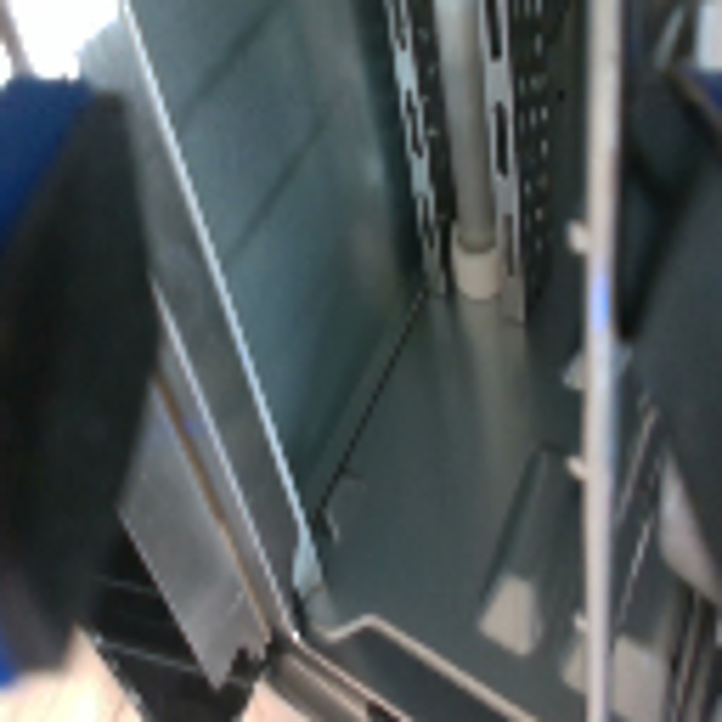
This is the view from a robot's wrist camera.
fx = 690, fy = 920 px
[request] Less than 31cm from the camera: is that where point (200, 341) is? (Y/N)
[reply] Y
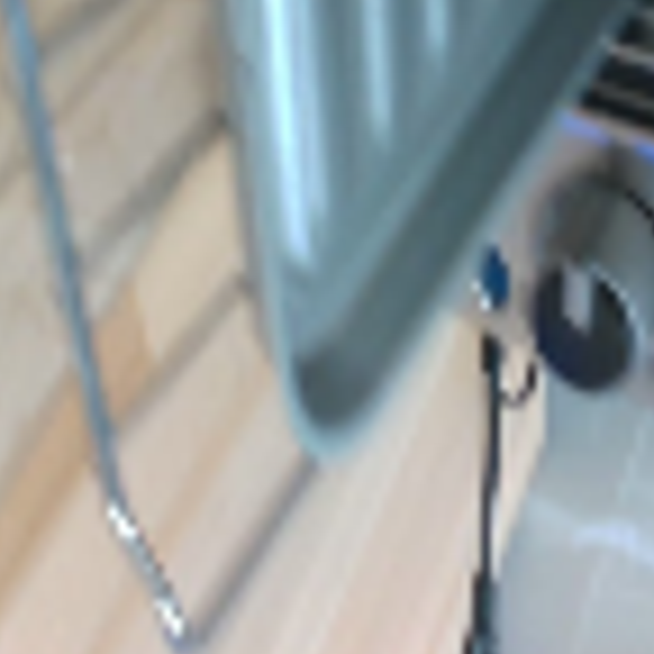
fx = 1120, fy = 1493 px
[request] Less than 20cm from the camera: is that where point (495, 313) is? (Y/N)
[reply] N
